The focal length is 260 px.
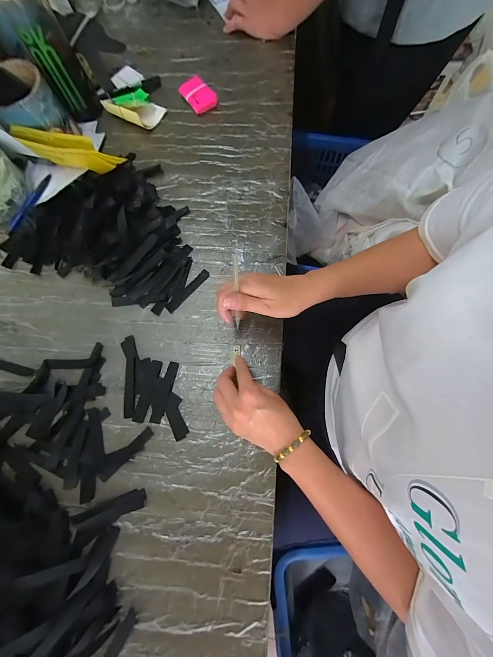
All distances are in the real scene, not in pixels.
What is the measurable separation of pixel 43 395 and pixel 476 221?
56.9cm

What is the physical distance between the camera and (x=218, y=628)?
0.993 ft

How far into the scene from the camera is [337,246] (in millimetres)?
582

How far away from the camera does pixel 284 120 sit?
1.710 ft

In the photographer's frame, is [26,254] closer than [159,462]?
No

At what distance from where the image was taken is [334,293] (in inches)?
13.95

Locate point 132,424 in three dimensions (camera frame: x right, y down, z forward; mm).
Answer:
(-168, 141, 378)

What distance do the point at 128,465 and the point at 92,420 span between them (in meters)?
0.087

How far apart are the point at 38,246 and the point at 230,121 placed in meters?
0.425

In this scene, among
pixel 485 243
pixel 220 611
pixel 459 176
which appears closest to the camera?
pixel 485 243

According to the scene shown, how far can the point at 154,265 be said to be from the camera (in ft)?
1.453

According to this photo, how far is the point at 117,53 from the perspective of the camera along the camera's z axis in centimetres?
55.9

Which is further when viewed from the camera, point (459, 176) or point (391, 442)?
point (459, 176)

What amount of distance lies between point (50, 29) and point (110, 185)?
0.883 feet

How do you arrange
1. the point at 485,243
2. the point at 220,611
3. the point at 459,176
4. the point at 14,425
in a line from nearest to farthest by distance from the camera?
the point at 485,243 → the point at 220,611 → the point at 14,425 → the point at 459,176

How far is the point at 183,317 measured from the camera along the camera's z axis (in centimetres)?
42.5

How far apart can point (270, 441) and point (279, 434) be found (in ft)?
0.051

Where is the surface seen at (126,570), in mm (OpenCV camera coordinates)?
(-155, 312, 325)

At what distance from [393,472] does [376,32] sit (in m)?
0.889

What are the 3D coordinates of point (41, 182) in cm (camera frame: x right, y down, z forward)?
(-38.4, -27.1, 50.4)

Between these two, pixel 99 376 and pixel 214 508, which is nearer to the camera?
pixel 214 508

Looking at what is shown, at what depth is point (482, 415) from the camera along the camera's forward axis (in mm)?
162

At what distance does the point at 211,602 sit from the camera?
310mm
